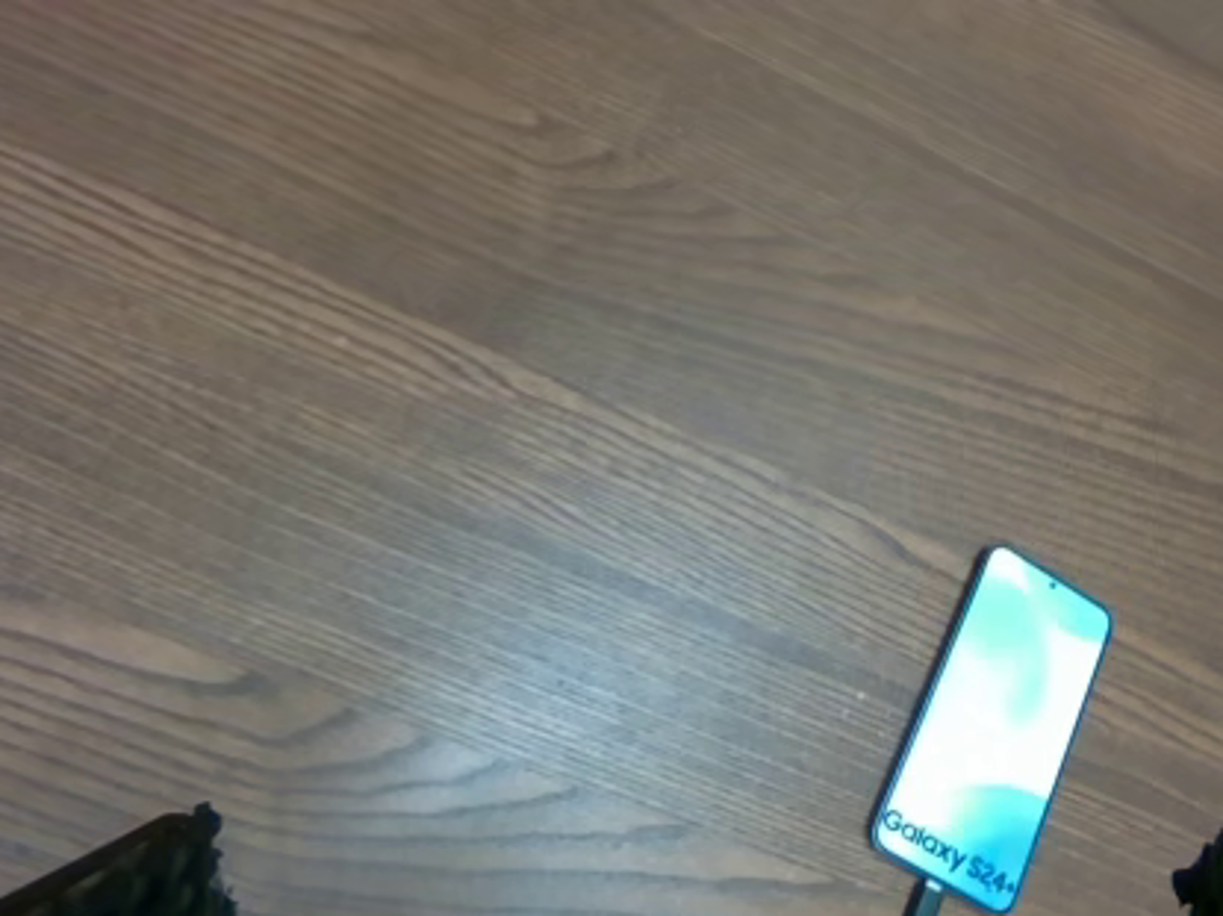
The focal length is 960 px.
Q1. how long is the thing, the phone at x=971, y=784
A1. 15.4 cm

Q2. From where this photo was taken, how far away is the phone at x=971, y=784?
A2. 43.0 cm

